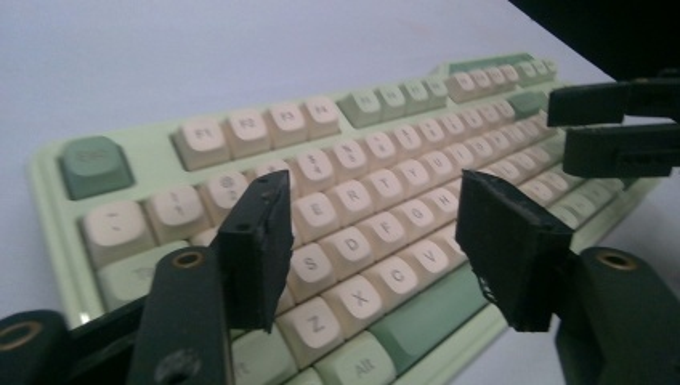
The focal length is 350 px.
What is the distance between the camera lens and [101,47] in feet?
0.669

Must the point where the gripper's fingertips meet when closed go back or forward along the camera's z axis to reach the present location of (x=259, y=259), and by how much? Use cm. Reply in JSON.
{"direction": "back", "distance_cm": 4.2}

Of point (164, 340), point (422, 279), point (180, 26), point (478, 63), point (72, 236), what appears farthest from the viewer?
point (478, 63)

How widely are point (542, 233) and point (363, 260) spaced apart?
0.245ft

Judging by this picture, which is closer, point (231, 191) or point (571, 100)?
point (231, 191)

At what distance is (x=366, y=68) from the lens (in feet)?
0.908

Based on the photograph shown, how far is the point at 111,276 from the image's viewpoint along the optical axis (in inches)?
3.96

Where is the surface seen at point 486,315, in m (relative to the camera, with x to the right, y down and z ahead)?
(0.060, 0.050, 0.142)

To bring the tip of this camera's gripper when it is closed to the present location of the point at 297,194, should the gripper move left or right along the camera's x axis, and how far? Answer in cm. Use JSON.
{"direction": "left", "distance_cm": 2.7}

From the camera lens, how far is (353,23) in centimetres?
31.7

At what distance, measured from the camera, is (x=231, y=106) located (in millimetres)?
206

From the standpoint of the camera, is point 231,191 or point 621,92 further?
point 621,92

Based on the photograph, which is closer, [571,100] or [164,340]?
[164,340]

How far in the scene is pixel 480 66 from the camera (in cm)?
26.4

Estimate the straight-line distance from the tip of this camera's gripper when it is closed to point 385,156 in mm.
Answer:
59

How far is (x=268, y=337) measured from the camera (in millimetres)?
106

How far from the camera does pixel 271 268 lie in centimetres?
7.8

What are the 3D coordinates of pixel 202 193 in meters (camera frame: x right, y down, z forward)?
(-0.050, 0.000, 0.126)

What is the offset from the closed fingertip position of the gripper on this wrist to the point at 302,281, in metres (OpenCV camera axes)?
(-0.023, 0.029, 0.008)

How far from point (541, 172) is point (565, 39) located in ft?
1.418

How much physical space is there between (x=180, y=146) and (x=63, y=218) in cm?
4.5

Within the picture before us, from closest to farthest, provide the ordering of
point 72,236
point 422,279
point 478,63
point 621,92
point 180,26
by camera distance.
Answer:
point 72,236 < point 422,279 < point 621,92 < point 180,26 < point 478,63

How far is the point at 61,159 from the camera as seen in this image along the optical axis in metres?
0.121

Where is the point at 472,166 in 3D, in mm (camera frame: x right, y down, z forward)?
(73, -15, 191)

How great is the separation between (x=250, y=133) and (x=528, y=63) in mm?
241

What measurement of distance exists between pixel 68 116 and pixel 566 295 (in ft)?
0.696
